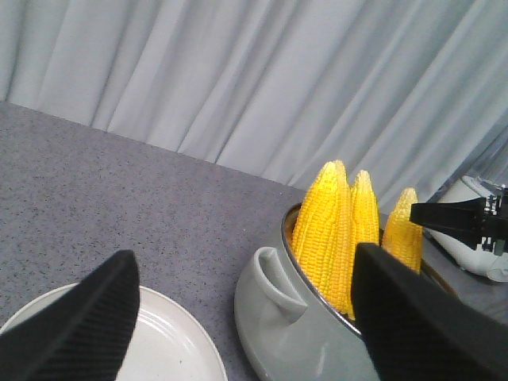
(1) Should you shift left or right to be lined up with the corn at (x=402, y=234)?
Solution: Right
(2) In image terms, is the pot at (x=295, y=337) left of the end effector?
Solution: Nope
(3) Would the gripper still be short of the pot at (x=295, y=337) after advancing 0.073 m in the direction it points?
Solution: Yep
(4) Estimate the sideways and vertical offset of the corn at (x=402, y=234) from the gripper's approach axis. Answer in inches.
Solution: Right by 7 in; down by 7 in
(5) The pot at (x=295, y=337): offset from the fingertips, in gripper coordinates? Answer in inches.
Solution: Right by 2 in; down by 8 in; forward by 7 in
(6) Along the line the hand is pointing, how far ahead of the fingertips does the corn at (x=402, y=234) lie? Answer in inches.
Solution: Approx. 12 in
